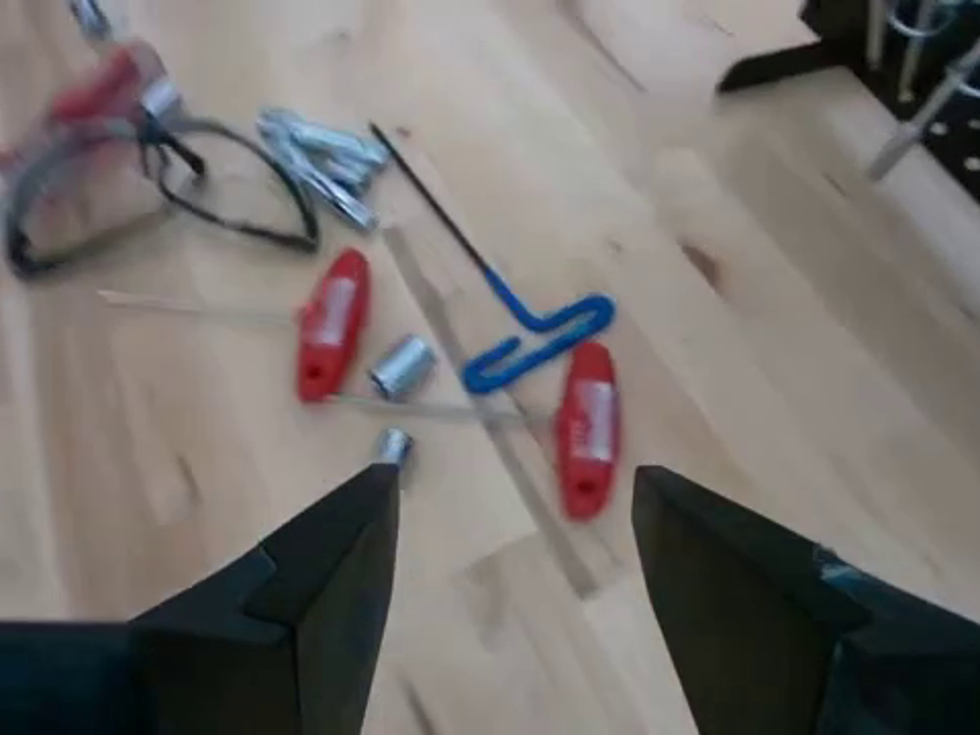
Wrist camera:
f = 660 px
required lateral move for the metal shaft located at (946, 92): right
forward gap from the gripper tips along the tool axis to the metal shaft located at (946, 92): 21.0 cm
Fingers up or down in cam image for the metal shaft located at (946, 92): up
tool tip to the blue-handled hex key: 17.9 cm
